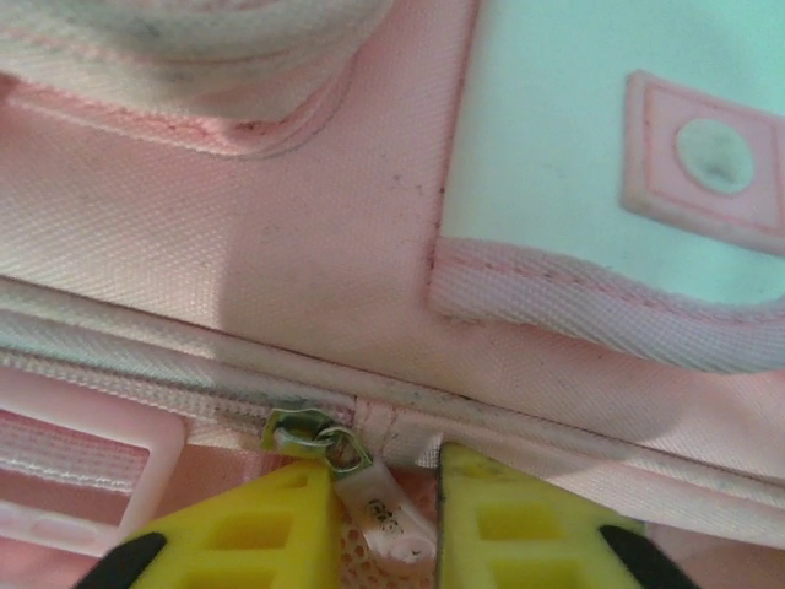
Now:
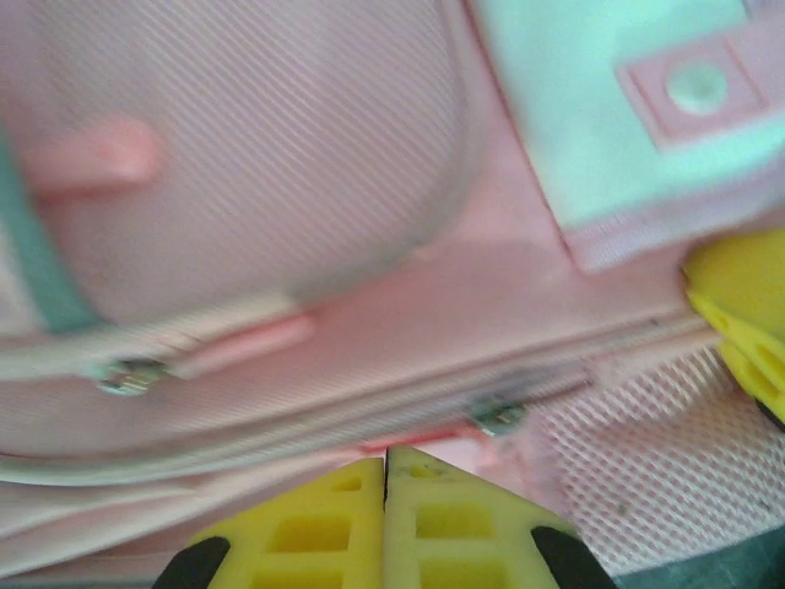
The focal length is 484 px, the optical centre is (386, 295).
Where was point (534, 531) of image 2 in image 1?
on the gripper
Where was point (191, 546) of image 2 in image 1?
on the gripper
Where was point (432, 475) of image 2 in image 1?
on the gripper
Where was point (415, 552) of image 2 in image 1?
on the gripper
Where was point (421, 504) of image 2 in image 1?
on the gripper
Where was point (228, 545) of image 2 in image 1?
on the gripper
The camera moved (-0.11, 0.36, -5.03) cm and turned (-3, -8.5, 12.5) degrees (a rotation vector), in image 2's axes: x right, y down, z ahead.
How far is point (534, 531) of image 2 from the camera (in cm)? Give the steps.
In image 1: it moves with the camera, so can't triangulate
Depth by eye ≈ 6.3 cm
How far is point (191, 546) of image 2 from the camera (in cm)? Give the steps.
In image 1: it moves with the camera, so can't triangulate
Depth by eye ≈ 6.2 cm
